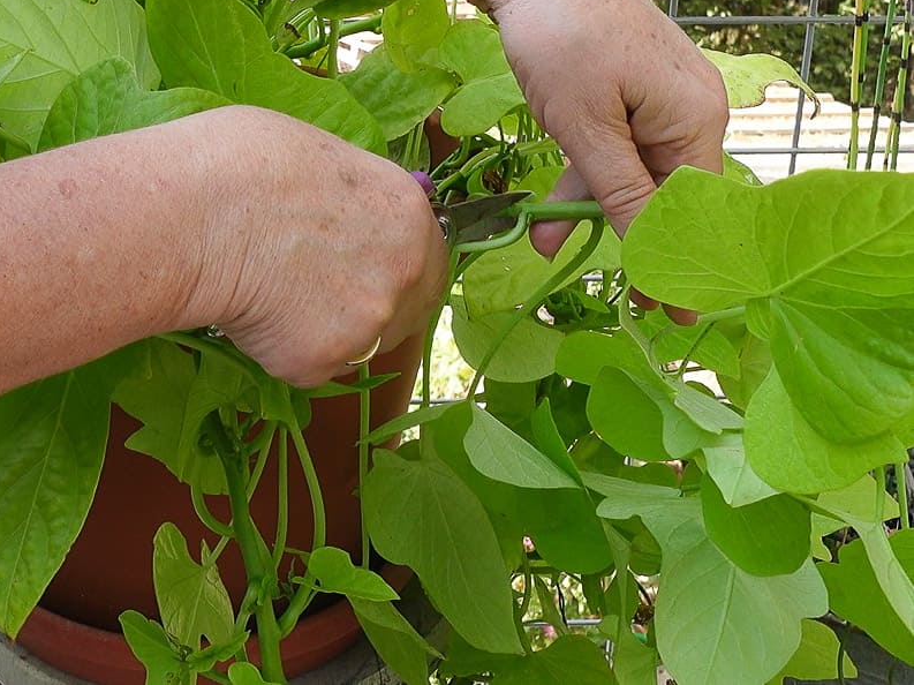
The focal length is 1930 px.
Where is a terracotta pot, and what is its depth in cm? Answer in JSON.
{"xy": [166, 498], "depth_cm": 108.3}
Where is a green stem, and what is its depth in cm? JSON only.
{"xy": [249, 544], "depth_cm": 100.4}
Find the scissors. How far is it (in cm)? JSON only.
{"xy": [477, 218], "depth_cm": 101.0}
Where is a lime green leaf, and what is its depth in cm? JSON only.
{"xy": [34, 489], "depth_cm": 95.4}
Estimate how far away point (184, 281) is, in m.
0.847
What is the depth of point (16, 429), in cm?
97.5
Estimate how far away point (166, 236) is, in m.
0.833
